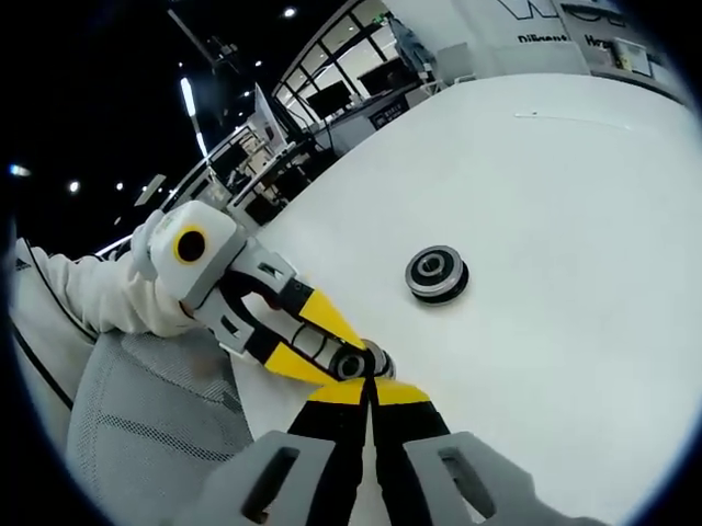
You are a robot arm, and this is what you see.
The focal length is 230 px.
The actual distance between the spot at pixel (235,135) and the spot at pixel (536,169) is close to 5.48 metres.
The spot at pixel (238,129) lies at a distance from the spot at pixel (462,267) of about 5.48 metres.
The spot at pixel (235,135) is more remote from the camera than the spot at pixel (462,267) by 3.73 metres.
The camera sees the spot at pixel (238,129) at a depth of 3.83 metres.
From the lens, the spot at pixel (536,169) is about 0.18 metres away.
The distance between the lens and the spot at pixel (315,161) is 2.28 metres.
